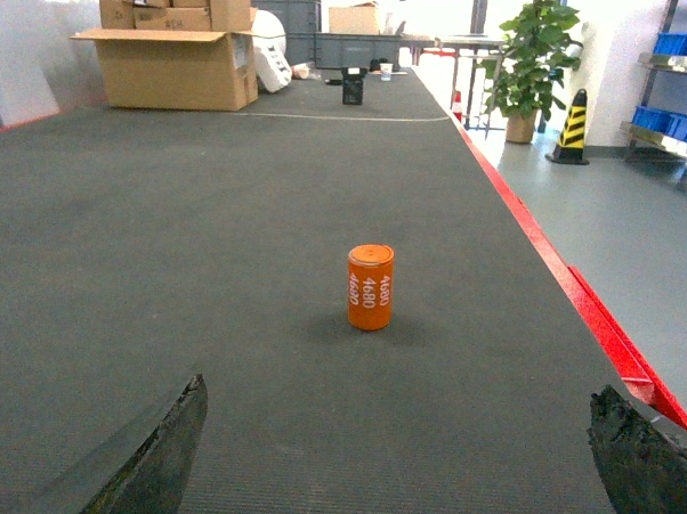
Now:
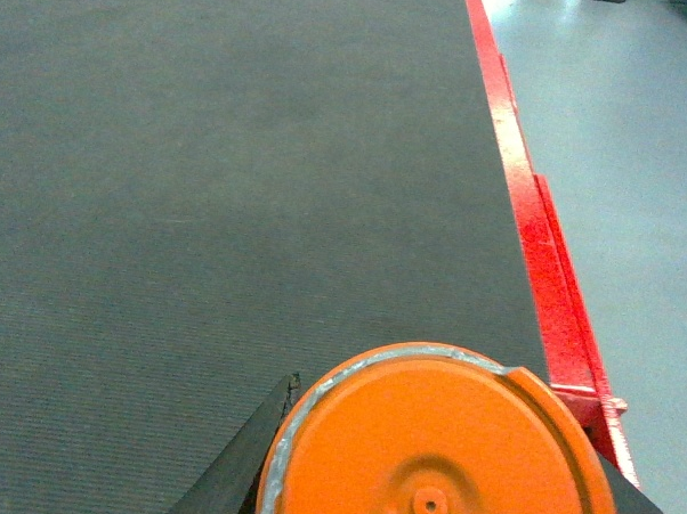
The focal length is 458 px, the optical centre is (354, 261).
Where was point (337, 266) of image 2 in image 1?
[457, 321]
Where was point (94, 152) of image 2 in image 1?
[269, 268]
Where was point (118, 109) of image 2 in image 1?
[273, 244]
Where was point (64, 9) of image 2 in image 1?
[209, 189]
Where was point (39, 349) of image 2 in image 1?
[289, 371]
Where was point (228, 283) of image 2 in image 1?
[391, 332]
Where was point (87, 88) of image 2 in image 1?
[246, 233]
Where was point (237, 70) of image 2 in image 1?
[341, 217]
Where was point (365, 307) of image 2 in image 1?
[484, 341]
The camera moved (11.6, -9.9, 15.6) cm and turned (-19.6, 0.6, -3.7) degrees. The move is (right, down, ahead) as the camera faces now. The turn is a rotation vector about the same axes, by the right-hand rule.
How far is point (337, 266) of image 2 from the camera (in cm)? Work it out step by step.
Same point in image 1: (457, 321)
Lens distortion: small
Corrected for the turn = (457, 321) rotated by (19.6, -0.6, 3.7) degrees = (454, 169)
Disparity in x = 454 - 337 = 117 px
Pixels from centre = 454 - 354 = 100 px
Depth = (focal length × move right - pixels from centre × move ahead) / disparity = (458 × 11.6 - 100 × 15.6) / 117 = (5312.8 - 1560) / 117 = 3752.8 / 117 = 32.1 cm
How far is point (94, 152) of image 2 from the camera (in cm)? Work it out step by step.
Same point in image 1: (269, 268)
Lens distortion: small
Corrected for the turn = (269, 268) rotated by (19.6, -0.6, 3.7) degrees = (264, 100)
Disparity in x = 264 - 94 = 170 px
Pixels from centre = 264 - 354 = -90 px
Depth = (focal length × move right - pixels from centre × move ahead) / disparity = (458 × 11.6 - (-90) × 15.6) / 170 = (5312.8 - (-1404)) / 170 = 6716.8 / 170 = 39.5 cm
